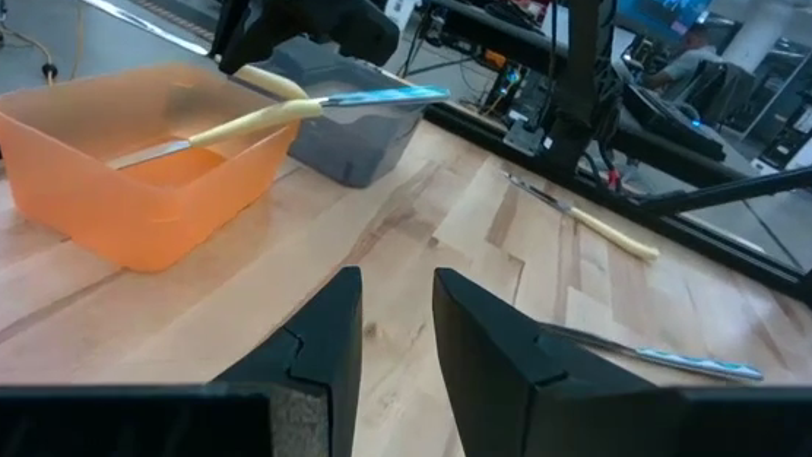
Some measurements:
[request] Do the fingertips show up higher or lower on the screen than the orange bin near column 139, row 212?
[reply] Lower
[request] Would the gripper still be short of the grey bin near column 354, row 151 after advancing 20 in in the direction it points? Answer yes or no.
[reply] No
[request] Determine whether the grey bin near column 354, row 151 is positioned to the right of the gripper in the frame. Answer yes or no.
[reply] No
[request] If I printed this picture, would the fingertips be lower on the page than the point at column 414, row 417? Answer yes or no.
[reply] No
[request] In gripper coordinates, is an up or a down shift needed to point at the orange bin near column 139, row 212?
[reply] Down
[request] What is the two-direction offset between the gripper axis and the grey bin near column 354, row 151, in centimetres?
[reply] Left by 1.3 cm, down by 5.1 cm
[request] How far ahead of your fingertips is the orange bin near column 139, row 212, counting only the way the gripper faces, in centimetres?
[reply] 14.1 cm
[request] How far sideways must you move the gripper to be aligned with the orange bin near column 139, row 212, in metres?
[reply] Left by 0.128 m
